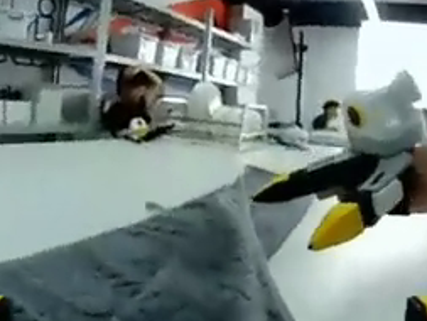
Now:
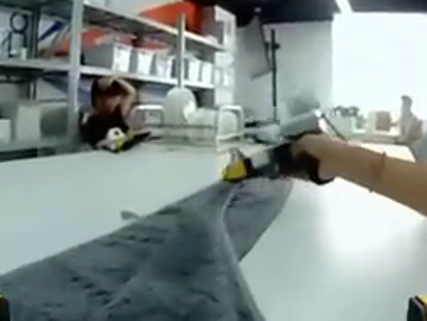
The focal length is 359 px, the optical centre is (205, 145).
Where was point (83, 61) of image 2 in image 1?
[109, 49]
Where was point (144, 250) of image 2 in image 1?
[170, 243]
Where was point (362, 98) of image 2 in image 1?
hidden
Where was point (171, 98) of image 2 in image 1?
[196, 93]
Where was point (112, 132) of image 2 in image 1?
[135, 122]
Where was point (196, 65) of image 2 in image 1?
[221, 61]
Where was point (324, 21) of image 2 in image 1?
[352, 27]
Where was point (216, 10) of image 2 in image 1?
[245, 9]
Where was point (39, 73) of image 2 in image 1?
[64, 58]
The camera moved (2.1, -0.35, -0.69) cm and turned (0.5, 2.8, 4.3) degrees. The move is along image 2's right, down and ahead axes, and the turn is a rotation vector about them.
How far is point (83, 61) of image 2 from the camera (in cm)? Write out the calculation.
Match in image 1: (109, 49)
Lens distortion: too large to triangulate
Estimated depth ~ 320.6 cm
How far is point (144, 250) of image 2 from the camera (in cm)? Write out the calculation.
Match in image 1: (170, 243)
Lens distortion: too large to triangulate
Estimated depth ~ 38.2 cm
